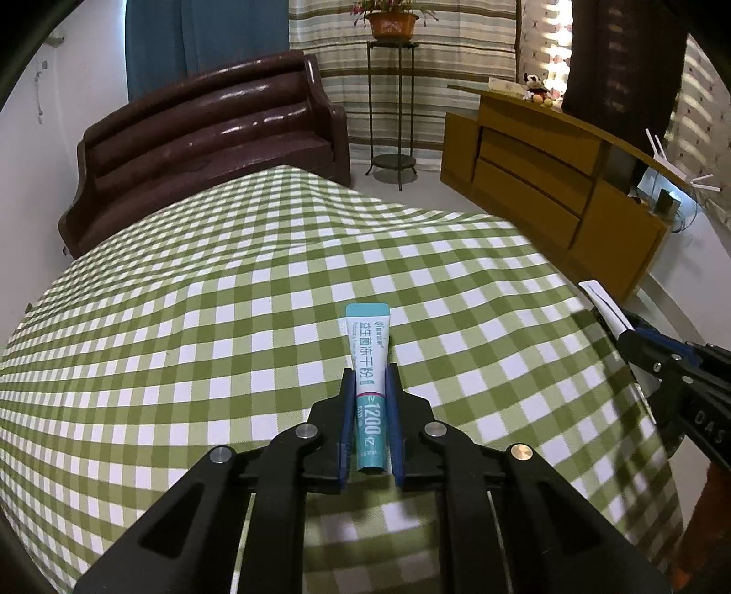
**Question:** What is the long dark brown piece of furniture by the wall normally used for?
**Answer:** Sitting or lounging

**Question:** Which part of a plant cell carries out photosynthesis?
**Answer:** The chloroplast

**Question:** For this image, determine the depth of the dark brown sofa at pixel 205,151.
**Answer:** 52.7 inches.

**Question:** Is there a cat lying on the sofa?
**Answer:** No, the sofa is empty

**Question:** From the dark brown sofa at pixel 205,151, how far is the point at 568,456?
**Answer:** 78.0 inches or so.

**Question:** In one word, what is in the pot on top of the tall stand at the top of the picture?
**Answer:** Plant

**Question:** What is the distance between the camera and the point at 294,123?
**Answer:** Roughly 58.5 inches.

